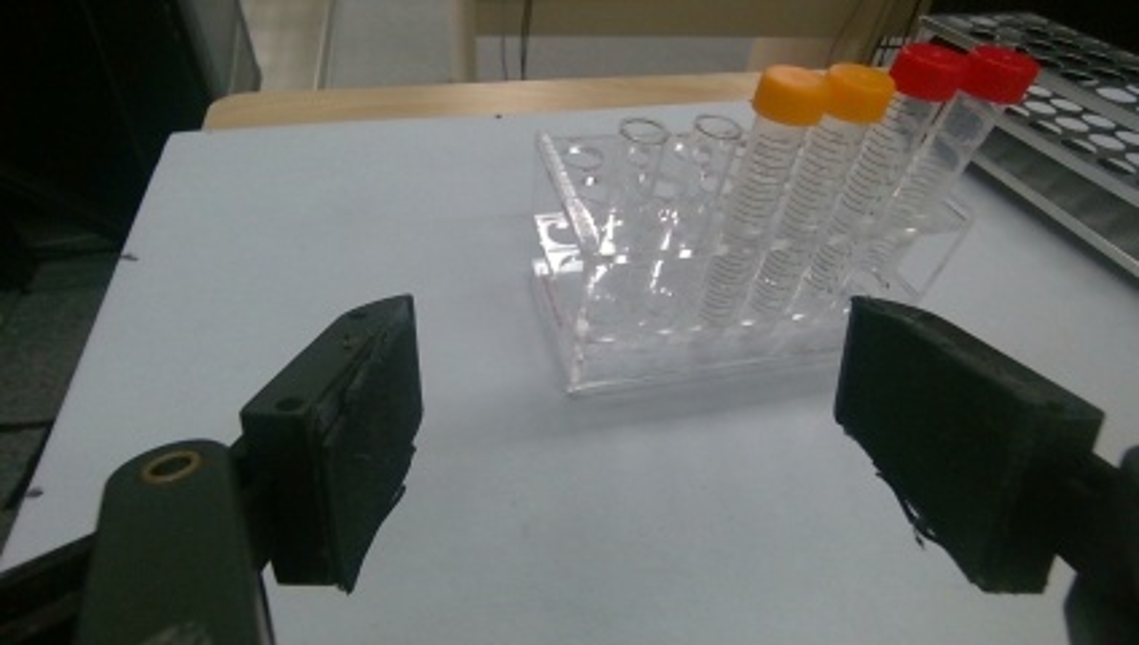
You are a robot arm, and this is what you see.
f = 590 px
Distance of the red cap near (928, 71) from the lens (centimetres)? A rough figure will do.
Roughly 18cm.
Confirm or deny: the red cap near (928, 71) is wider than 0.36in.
Yes.
